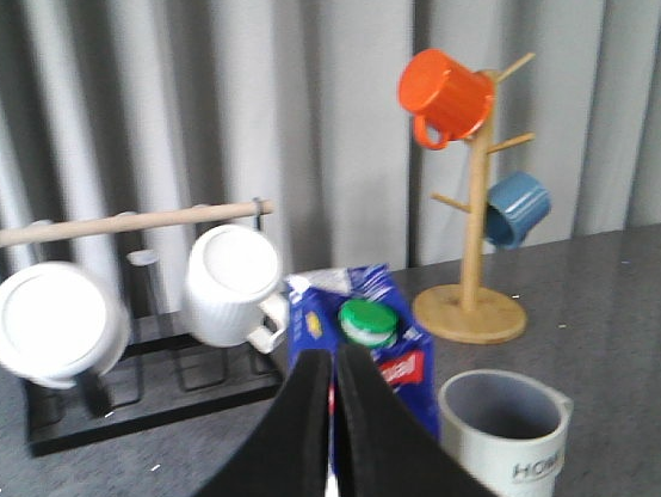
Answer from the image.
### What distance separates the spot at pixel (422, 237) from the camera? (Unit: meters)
In camera coordinates, the spot at pixel (422, 237) has a depth of 0.808 meters.

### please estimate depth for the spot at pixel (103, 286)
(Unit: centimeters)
From the lens, the spot at pixel (103, 286) is about 44.5 centimeters away.

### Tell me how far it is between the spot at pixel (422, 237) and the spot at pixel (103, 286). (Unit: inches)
A straight line from the spot at pixel (422, 237) to the spot at pixel (103, 286) would be 18.5 inches long.

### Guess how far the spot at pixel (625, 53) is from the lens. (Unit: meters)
The z-distance from the camera to the spot at pixel (625, 53) is 0.799 meters.

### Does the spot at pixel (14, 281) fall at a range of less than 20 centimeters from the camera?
No

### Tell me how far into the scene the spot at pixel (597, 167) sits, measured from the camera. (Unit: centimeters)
The camera is separated from the spot at pixel (597, 167) by 86.2 centimeters.

